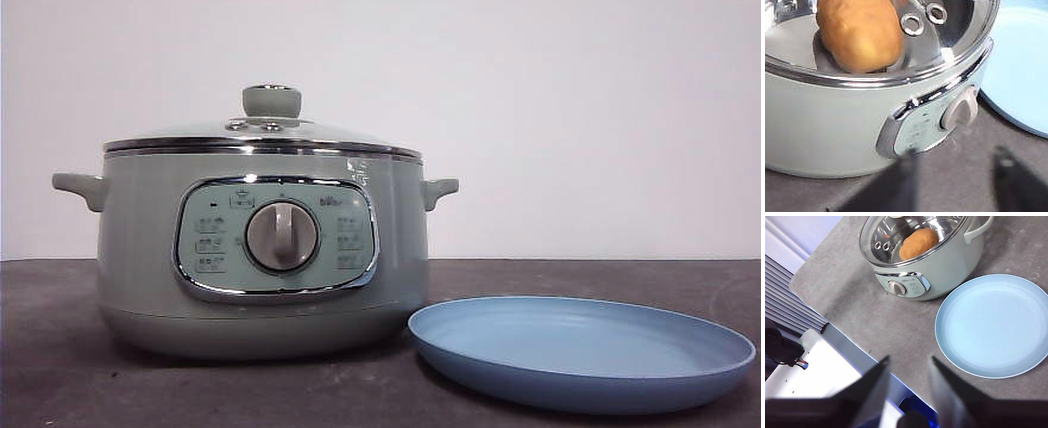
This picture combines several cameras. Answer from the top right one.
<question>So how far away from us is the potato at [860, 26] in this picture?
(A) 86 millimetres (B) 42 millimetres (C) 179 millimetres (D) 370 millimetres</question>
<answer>D</answer>
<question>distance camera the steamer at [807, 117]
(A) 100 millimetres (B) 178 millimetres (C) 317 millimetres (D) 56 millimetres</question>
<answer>C</answer>
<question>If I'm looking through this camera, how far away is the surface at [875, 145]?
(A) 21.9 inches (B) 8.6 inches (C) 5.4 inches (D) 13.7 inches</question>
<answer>D</answer>
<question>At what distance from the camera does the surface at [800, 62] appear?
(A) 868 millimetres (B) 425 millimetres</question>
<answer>B</answer>
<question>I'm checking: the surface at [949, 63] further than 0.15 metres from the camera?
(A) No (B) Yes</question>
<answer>B</answer>
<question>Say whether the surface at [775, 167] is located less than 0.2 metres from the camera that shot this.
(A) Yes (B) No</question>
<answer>B</answer>
